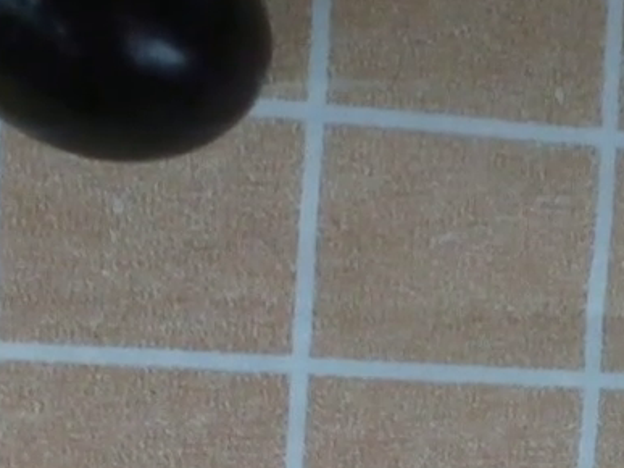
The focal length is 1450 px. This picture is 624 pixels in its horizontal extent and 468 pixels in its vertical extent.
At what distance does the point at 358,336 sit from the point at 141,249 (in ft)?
0.119

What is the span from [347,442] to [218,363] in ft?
0.079

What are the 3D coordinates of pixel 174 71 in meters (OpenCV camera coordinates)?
(-0.017, -0.020, 0.188)

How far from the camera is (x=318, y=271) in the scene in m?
0.227

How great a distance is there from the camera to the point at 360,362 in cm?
22.7

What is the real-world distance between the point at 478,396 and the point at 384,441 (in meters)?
0.017

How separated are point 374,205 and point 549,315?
0.034 meters

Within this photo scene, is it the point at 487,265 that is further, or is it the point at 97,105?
the point at 487,265

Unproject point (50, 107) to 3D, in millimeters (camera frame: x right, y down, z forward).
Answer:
(-33, -16, 189)

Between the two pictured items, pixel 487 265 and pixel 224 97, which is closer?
pixel 224 97

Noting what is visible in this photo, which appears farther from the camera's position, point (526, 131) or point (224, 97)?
point (526, 131)

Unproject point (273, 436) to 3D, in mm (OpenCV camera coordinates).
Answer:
(-6, 32, 226)

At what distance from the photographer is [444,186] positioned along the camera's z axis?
0.753ft

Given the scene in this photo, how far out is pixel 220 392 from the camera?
0.735 ft

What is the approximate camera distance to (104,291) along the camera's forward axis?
222mm

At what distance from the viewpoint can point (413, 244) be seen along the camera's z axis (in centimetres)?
22.9

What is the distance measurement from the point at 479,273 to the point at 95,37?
77mm

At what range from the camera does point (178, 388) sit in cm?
22.3

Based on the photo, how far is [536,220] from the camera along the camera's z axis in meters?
0.232

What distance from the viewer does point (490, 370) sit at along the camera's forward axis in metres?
0.231

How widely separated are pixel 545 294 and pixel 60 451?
80 mm
